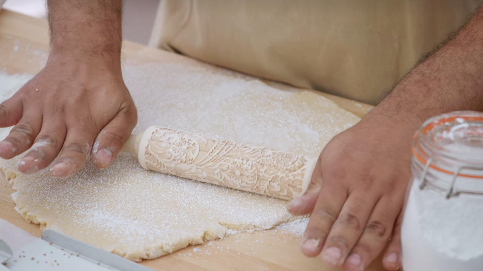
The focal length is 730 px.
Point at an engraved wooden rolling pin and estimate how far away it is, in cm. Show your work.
Position in the image: (222, 162)
Opposite edges: (125, 143), (309, 179)
Size in the image = √((309 − 125)² + (179 − 143)²) = 187 px
True size ≈ 21.0 cm
Distance = focal length × true size ÷ size in the image = 730 × 21.0 ÷ 187 = 82.0 cm
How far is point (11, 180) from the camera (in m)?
0.848
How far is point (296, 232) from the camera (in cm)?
77.9
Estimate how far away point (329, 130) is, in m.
0.947
